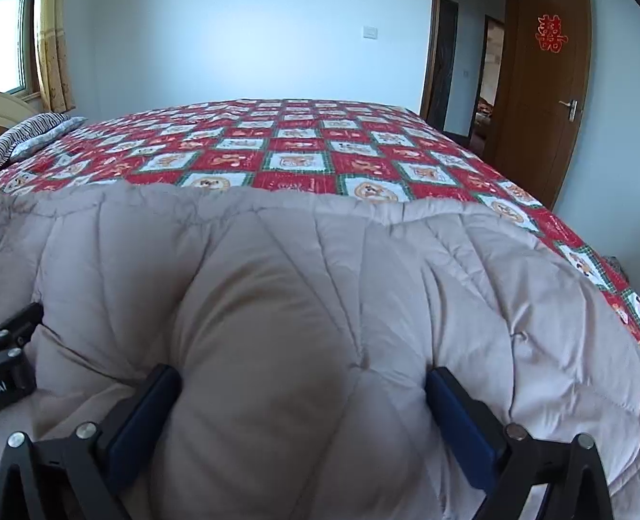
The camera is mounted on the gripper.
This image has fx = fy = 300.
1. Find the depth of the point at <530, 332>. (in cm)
11.4 cm
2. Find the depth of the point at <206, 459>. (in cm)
6.4 cm
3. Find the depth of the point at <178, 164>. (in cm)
36.8 cm
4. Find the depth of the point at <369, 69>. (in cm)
173.4 cm
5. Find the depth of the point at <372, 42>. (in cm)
160.7 cm
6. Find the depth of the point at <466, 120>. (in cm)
342.1 cm
